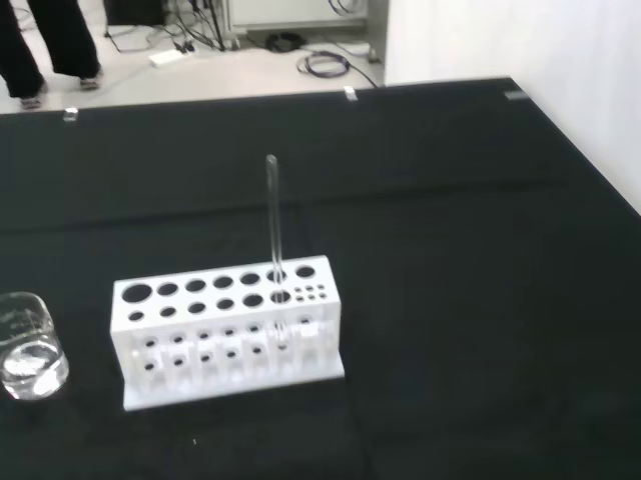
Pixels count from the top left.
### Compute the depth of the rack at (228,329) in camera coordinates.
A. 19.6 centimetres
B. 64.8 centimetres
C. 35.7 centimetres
B

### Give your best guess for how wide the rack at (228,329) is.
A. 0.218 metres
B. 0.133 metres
B

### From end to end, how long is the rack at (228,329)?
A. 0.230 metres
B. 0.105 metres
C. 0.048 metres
A

